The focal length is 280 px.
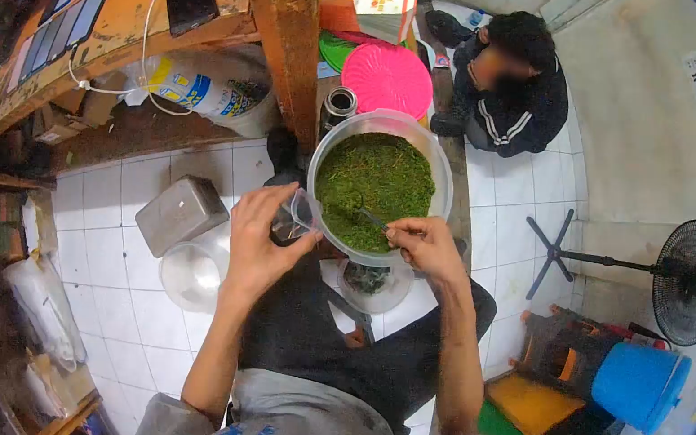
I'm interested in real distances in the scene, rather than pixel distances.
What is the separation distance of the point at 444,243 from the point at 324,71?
0.568 meters

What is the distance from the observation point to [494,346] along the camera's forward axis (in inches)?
43.41

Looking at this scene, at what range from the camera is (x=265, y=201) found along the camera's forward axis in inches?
12.60

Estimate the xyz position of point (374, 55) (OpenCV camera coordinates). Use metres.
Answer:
(0.076, -0.420, 0.632)

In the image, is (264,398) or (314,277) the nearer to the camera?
(264,398)

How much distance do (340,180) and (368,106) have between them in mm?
254

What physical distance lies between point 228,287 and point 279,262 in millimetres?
72

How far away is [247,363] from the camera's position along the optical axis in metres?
0.404

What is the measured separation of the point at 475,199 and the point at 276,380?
115.1 centimetres

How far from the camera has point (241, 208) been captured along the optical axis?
0.328m

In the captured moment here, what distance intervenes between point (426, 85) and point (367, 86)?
18.1 centimetres

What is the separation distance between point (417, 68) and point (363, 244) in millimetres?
522

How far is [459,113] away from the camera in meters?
1.121

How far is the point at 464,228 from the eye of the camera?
1.221 meters

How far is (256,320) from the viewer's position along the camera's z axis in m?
0.446

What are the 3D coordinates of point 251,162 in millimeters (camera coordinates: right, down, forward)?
(-383, -223, 1051)

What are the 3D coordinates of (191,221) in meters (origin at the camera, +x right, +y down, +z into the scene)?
(-0.524, 0.016, 0.825)

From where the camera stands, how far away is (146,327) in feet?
3.148

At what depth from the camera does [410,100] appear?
0.676 m
